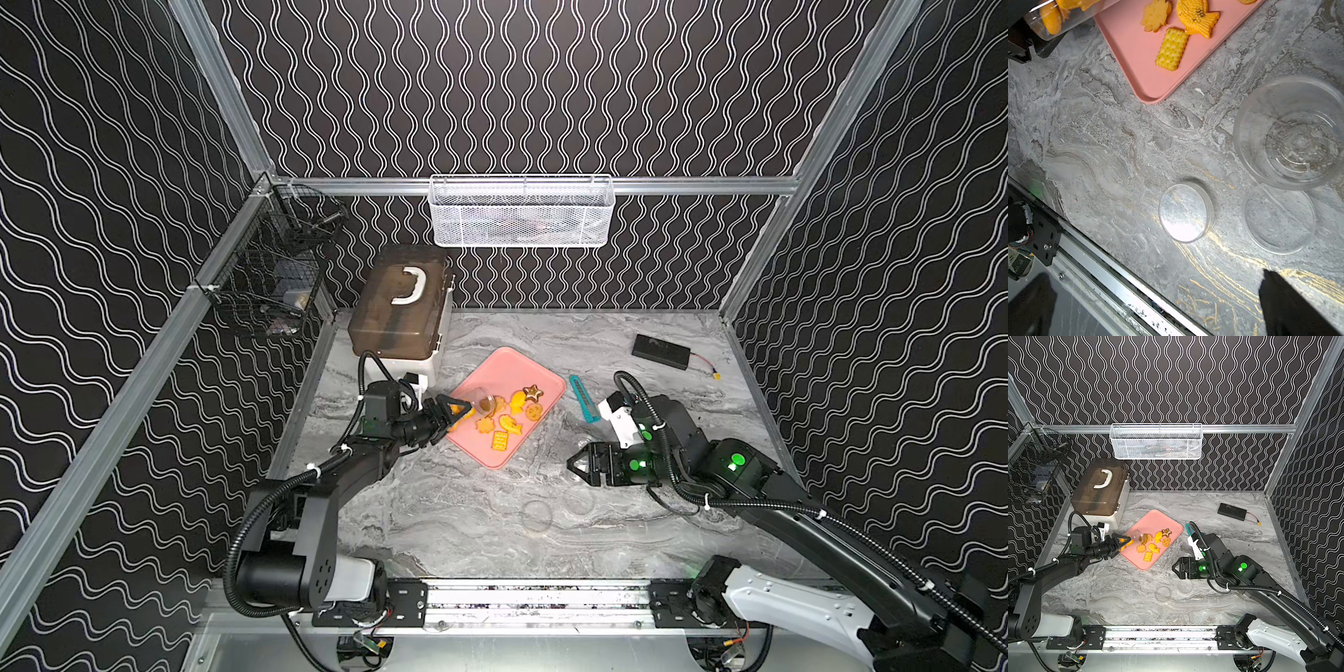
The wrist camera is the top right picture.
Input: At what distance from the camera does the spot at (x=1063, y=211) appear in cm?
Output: 42.3 cm
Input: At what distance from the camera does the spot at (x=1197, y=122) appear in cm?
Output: 30.2 cm
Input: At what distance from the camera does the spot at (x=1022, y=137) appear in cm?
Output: 48.8 cm
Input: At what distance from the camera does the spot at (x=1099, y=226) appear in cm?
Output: 38.1 cm
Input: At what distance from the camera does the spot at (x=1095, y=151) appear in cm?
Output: 38.6 cm
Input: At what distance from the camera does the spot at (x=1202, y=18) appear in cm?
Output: 28.0 cm
